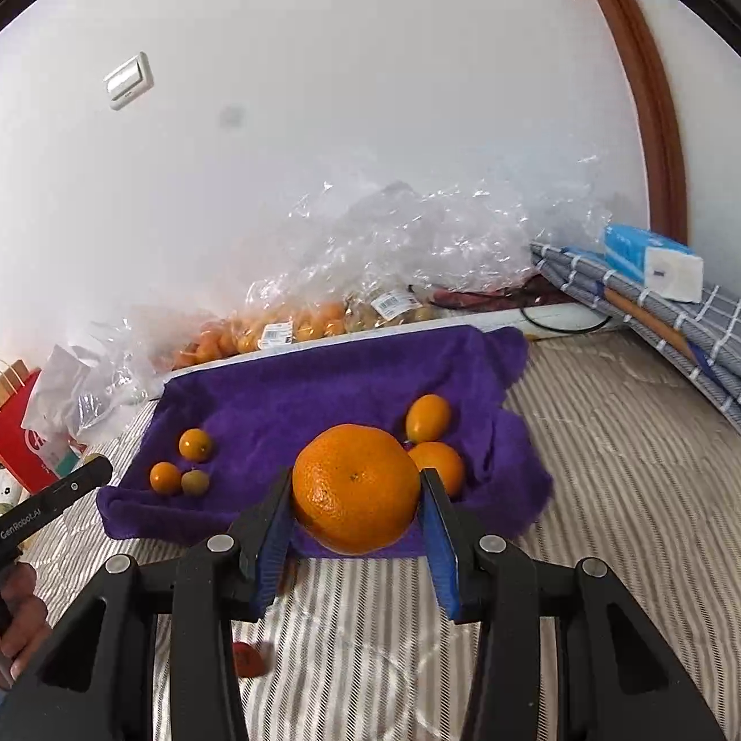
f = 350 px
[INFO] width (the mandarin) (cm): 4.0
